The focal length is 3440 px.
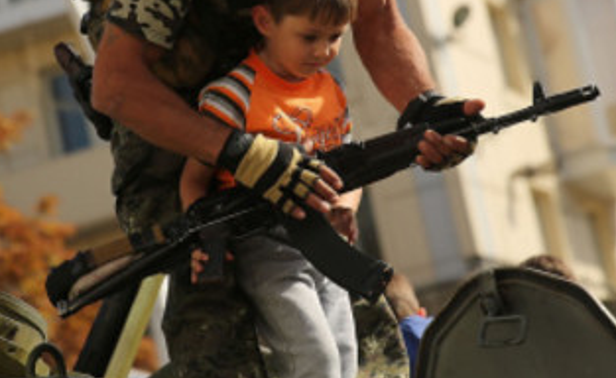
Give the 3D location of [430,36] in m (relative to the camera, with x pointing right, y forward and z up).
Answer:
(1.65, 46.47, 2.06)

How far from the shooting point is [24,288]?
125 ft

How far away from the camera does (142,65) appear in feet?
26.2

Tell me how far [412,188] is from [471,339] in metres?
38.3

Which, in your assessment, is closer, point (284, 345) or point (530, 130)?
point (284, 345)

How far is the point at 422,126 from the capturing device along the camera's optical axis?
795 cm

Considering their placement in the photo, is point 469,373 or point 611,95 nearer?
point 469,373

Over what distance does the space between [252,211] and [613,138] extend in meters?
45.1

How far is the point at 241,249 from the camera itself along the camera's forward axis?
7.89 metres

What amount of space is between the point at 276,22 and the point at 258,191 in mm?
409

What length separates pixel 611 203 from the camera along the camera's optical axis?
180 feet

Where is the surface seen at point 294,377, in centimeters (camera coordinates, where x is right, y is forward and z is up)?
(-3, 766, -42)

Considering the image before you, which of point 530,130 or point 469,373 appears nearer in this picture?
point 469,373

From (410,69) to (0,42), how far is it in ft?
133

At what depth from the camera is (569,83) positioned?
5318 cm

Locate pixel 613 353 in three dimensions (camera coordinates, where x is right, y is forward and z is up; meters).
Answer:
(0.72, 8.19, -0.39)

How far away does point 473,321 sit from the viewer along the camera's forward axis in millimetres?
8642

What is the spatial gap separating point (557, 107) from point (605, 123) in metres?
45.3

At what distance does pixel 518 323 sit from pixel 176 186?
36.0 inches

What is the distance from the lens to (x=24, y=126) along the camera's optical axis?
155 feet

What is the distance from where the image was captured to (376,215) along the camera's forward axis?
47.0 meters
